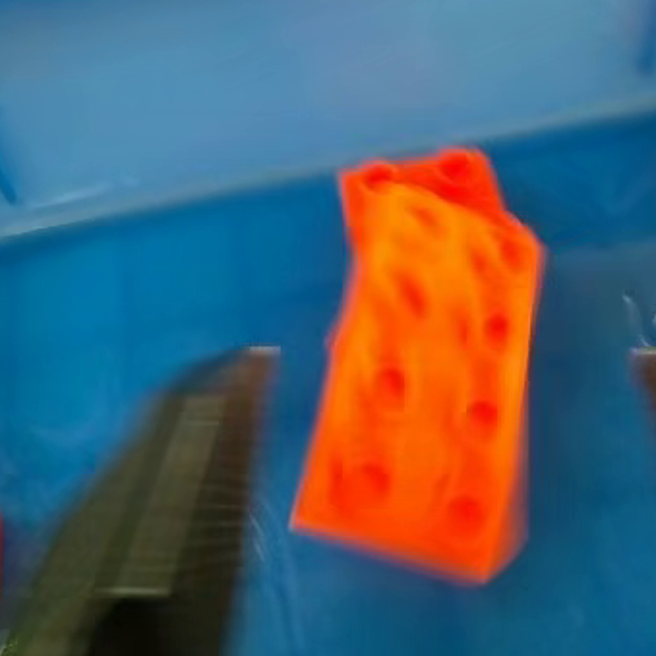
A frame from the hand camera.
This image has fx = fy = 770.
- What's the depth to the orange brick at (430, 380)?
- ~133 mm.
- Does the orange brick at (430, 380) measure wider than 70 mm across?
- No.
